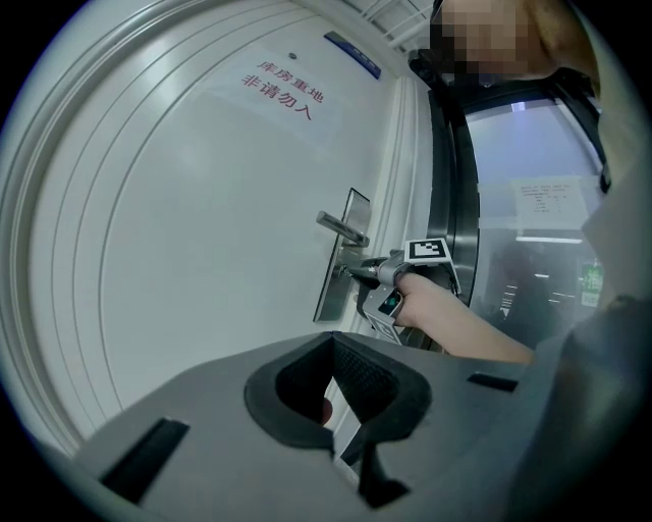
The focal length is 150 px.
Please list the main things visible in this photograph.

White door, metal handle, printed signs, glass panel, person's hand, gripper devices

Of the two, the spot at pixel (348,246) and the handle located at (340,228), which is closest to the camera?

the handle located at (340,228)

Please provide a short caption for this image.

Hand holding a device at a door lock

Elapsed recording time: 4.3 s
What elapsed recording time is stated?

4.3 s

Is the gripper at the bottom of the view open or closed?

It is not clear from this view whether the gripper is open or closed.

